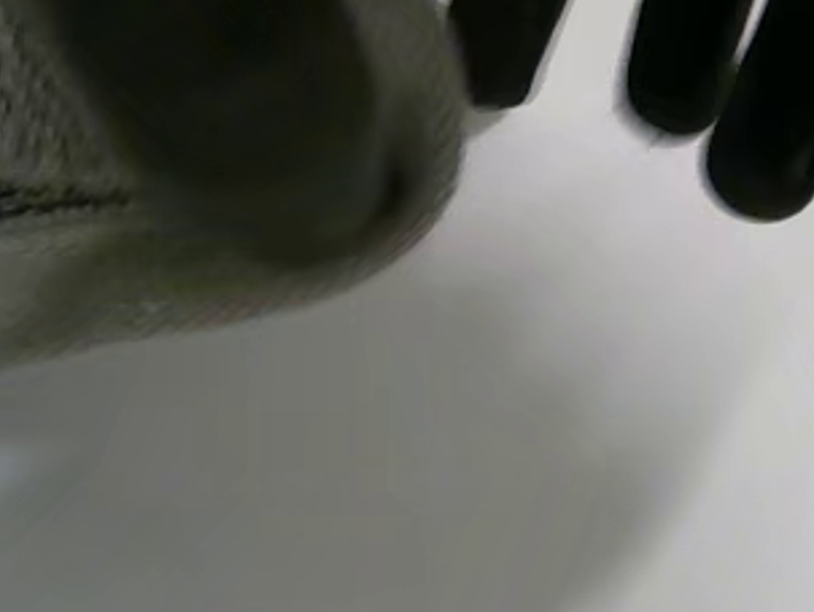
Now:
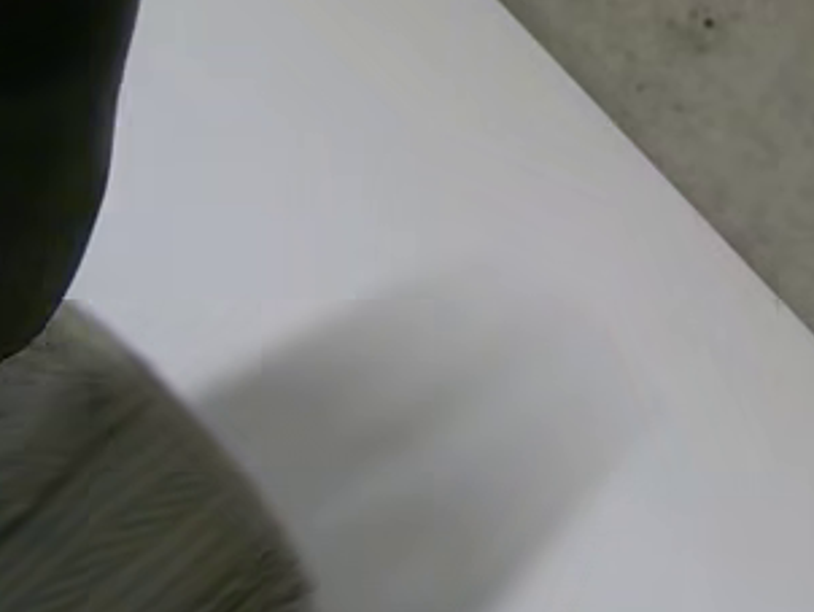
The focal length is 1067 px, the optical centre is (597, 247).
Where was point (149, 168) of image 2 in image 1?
out of view
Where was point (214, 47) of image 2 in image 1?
out of view
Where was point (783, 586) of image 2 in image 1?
out of view
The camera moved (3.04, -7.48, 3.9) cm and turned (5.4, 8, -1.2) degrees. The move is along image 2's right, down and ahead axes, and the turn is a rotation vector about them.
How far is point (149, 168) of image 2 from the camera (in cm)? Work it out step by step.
Same point in image 1: out of view, so can't triangulate
Estimated depth ≈ 33.1 cm
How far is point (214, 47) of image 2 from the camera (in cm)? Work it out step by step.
Same point in image 1: out of view, so can't triangulate
Estimated depth ≈ 39.4 cm
